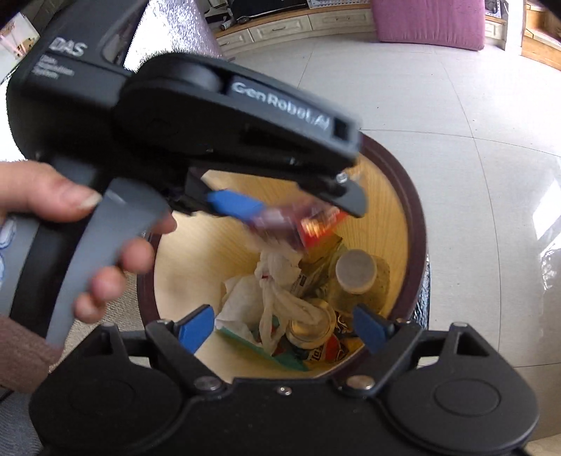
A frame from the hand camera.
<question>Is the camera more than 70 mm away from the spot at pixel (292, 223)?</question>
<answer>Yes</answer>
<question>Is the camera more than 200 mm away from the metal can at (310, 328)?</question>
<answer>Yes</answer>
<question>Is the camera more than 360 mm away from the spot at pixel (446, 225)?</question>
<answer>Yes</answer>
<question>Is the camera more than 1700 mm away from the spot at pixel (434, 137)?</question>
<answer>No</answer>
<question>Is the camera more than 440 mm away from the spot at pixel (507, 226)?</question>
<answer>Yes</answer>
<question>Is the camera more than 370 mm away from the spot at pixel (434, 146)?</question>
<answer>Yes</answer>
